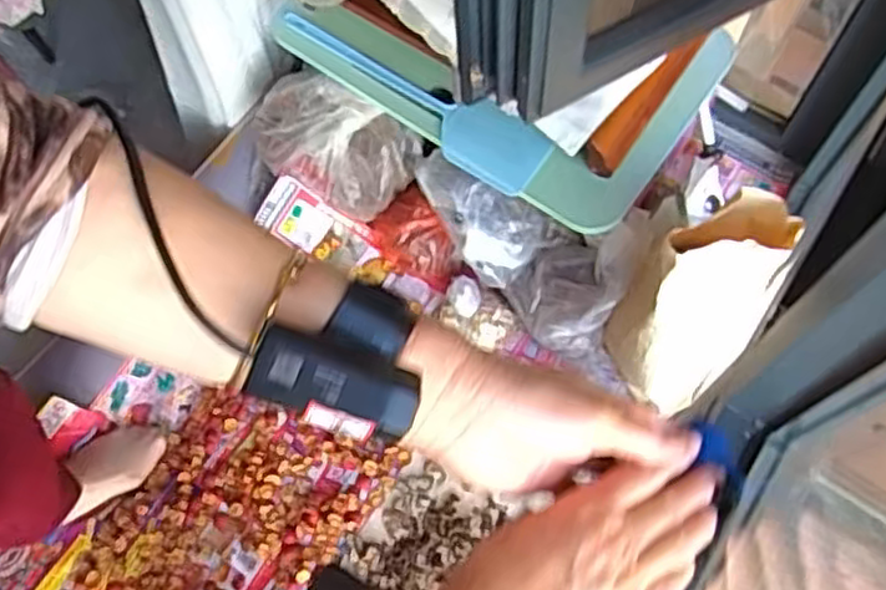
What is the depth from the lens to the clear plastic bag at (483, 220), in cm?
117.0
